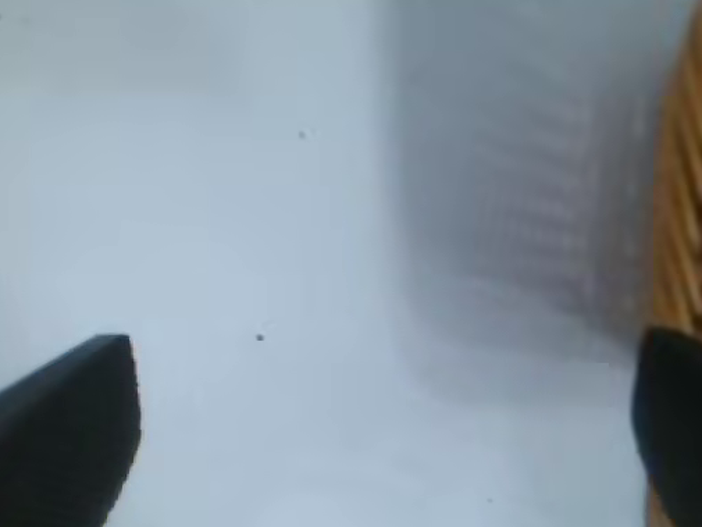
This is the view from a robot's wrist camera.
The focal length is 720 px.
Operator: For point (605, 174) and point (659, 444), whose distance to the camera is larger?
Robot: The more distant is point (605, 174).
Operator: Point (658, 71) nearer to the lens than point (2, 326)? Write 1 for yes and 0 for no.
Robot: 1
Operator: Quick one: depth of point (481, 199)?
Robot: Depth: 249 millimetres.
Operator: Point (185, 107) — depth?
Robot: That's 242 millimetres.
Operator: please estimate depth for point (135, 135)
Robot: Depth: 246 millimetres.
